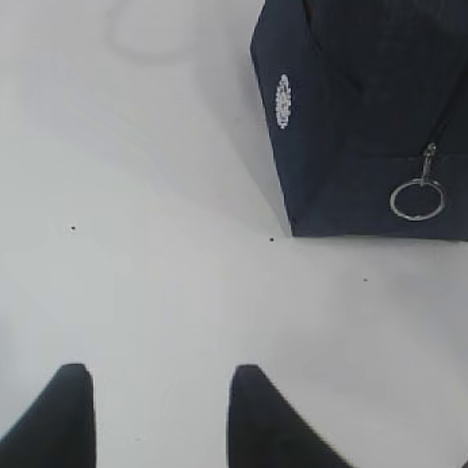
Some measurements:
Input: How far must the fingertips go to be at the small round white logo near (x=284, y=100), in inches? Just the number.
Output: 14.2
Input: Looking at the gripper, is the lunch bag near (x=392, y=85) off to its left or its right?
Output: right
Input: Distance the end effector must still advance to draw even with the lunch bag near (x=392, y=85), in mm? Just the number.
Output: 247
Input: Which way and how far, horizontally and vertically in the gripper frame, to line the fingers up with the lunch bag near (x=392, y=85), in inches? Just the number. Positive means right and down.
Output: (4.8, -0.9)
